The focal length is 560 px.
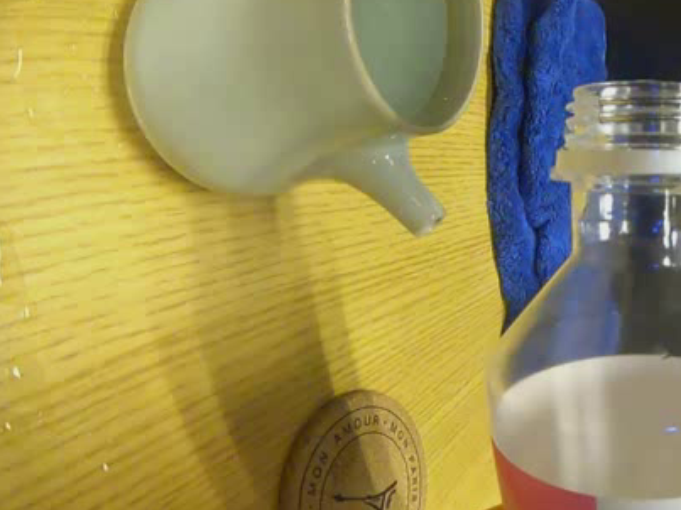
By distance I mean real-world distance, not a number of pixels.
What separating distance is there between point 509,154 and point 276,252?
0.172m

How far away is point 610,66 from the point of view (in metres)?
0.363

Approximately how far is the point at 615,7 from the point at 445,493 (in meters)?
0.421

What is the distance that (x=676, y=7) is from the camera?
315 millimetres

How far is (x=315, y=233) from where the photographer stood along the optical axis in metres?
0.227

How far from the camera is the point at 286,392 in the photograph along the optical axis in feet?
0.677

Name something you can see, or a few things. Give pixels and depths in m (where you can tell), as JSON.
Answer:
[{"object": "round brown coaster", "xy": [354, 488], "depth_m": 0.205}, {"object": "clear water bottle", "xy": [641, 396]}, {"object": "pale green teapot", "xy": [294, 58]}]

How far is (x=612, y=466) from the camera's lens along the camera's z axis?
6.5cm

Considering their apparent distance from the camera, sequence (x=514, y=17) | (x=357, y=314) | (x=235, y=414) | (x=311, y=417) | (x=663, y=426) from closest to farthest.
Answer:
(x=663, y=426), (x=235, y=414), (x=311, y=417), (x=357, y=314), (x=514, y=17)

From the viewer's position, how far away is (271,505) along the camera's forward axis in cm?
18.8

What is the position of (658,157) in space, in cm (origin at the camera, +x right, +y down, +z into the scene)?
(4.6, -1.8, 6.9)

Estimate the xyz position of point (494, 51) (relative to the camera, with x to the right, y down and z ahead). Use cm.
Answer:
(7.8, -13.4, 28.5)

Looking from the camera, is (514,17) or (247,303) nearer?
(247,303)

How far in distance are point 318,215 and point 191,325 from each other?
3.14 inches

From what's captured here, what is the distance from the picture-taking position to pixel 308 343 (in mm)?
220

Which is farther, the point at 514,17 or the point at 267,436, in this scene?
the point at 514,17

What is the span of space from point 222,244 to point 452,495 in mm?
222

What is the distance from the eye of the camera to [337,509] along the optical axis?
19.7 cm
